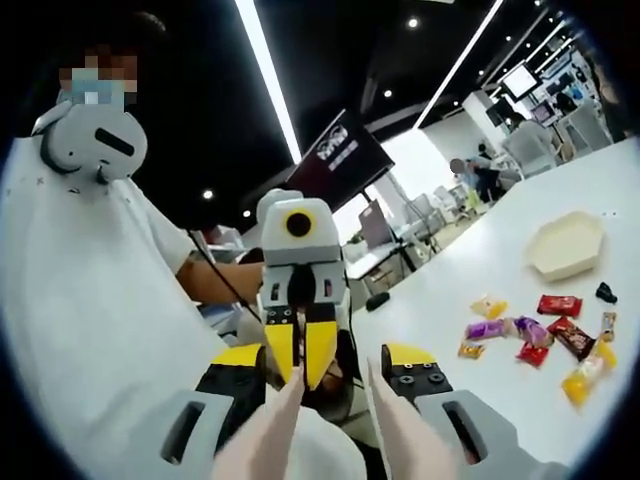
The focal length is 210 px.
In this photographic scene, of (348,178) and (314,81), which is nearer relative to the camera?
(348,178)

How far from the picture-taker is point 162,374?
13.9 cm

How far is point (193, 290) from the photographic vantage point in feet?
1.20

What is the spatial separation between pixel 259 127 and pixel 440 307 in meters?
2.88

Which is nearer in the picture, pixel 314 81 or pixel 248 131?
pixel 314 81

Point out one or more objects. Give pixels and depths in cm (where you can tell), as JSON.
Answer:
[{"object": "white table", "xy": [470, 380], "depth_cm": 20.5}, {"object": "white shirt", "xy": [80, 330]}, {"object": "cream hexagonal container", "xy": [565, 245]}]

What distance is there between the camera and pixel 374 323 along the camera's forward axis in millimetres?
678

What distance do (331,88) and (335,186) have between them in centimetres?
230.6

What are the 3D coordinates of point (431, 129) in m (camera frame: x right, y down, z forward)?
(2.926, -3.215, 4.555)

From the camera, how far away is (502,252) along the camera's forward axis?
47.4 cm

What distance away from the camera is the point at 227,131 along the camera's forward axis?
86.25 inches

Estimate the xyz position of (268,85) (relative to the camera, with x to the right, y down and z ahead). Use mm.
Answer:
(-491, -1444, 1428)

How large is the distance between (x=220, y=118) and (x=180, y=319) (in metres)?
2.58

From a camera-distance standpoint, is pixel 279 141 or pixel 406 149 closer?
pixel 279 141

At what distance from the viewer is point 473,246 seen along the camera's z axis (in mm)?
709

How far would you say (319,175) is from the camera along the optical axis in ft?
3.57

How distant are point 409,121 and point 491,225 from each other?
173.80 inches

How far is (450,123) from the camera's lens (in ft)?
14.20
